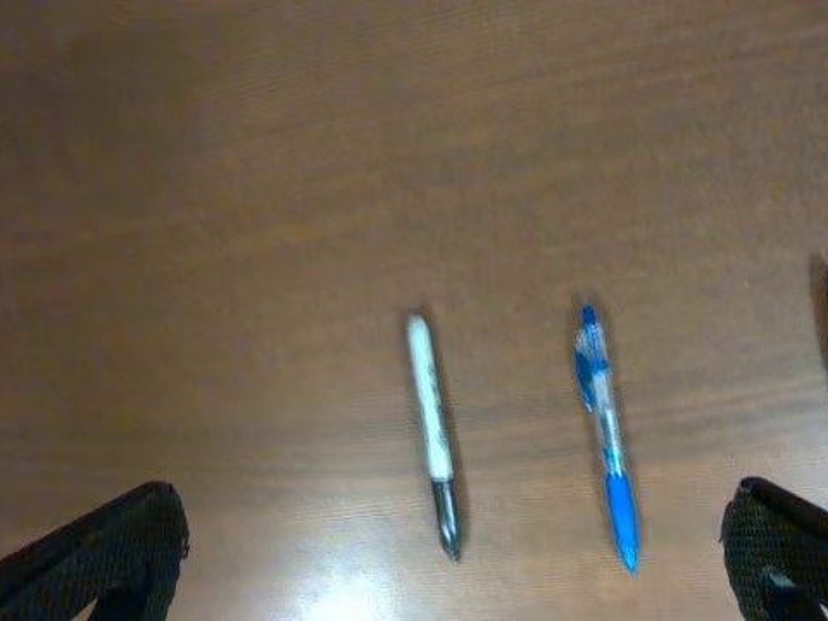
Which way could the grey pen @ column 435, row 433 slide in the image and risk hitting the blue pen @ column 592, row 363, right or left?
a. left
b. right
b.
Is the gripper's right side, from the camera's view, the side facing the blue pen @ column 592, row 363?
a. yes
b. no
a.
